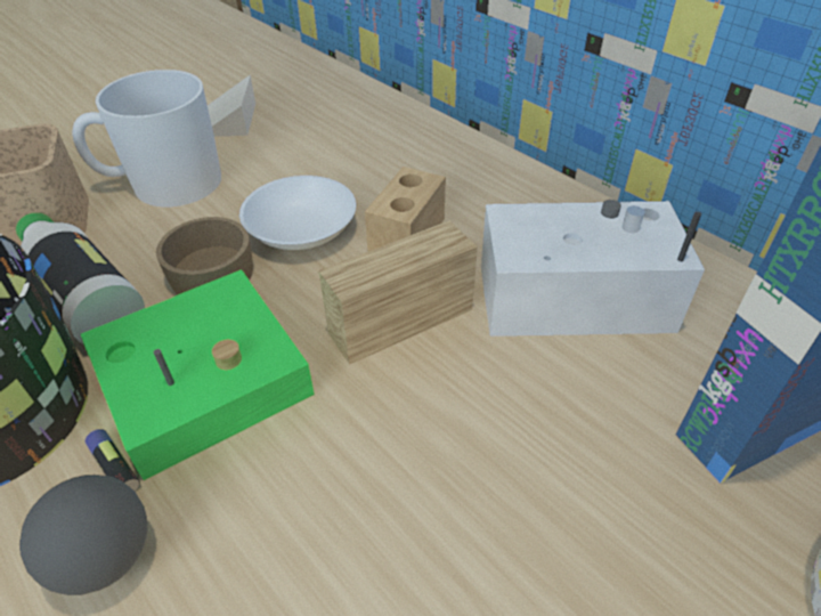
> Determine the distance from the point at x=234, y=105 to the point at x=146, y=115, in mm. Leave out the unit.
167
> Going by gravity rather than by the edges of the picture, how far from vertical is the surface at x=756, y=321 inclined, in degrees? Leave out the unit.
0
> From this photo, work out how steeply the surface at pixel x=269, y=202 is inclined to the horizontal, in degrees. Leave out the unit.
48
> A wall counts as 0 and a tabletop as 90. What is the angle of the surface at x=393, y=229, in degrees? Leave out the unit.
0
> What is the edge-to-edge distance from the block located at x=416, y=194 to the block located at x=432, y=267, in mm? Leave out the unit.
33
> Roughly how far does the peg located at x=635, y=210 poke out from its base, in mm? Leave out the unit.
16
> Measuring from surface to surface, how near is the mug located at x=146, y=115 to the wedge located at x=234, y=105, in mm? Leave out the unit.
46
